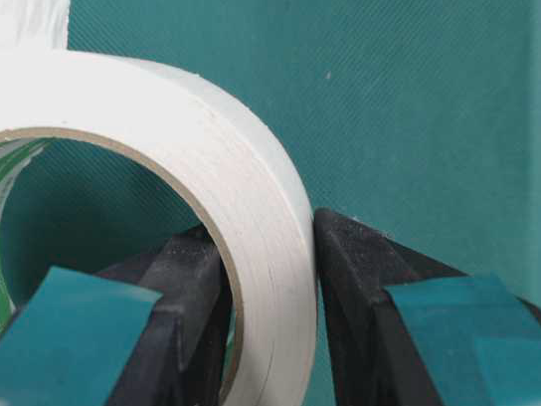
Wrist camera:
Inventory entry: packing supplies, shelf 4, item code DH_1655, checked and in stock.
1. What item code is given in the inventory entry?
The item code is DH_1655.
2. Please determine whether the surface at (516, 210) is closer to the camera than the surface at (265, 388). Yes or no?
no
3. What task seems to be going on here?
The gripper seems to be picking up or holding a white ring that looks like a roll of tape.
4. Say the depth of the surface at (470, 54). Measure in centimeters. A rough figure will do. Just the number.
21
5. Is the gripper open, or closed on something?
Closed on something
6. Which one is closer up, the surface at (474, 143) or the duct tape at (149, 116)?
duct tape at (149, 116)
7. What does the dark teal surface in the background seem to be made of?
Woven fabric
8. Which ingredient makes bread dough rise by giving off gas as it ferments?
Yeast
